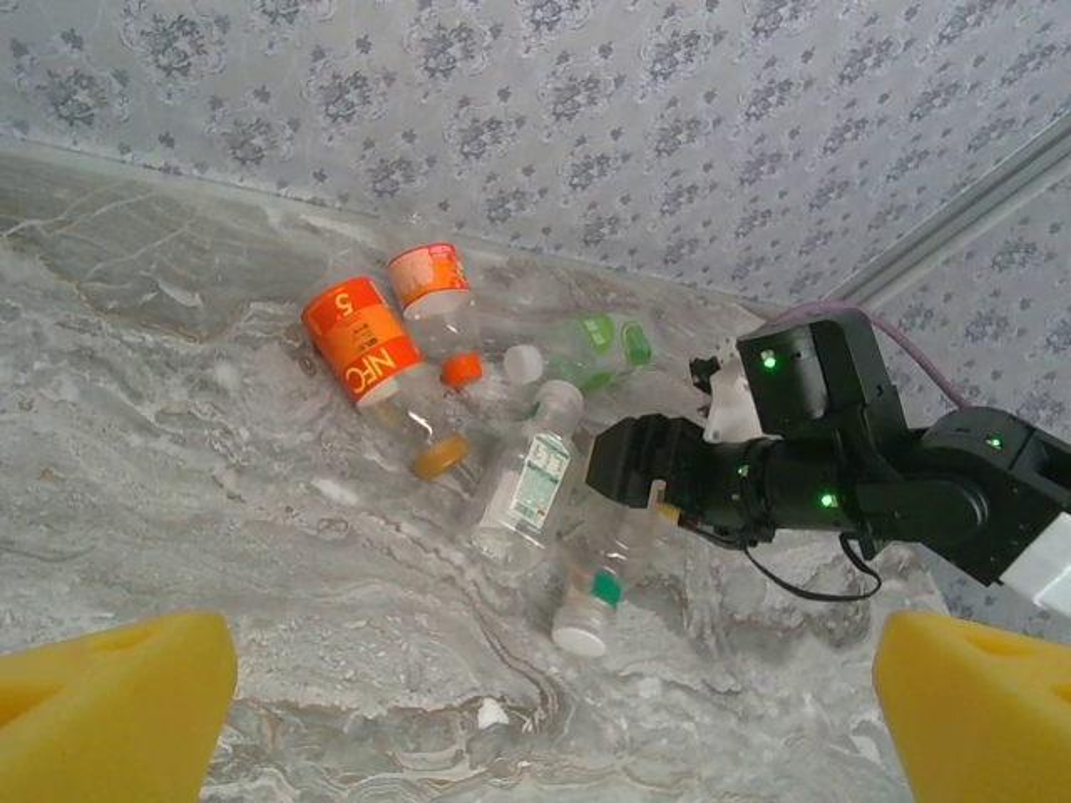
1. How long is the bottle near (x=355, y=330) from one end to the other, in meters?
approx. 0.150 meters
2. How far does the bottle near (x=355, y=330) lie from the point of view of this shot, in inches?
approx. 17.9 inches
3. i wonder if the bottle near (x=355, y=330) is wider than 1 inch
yes
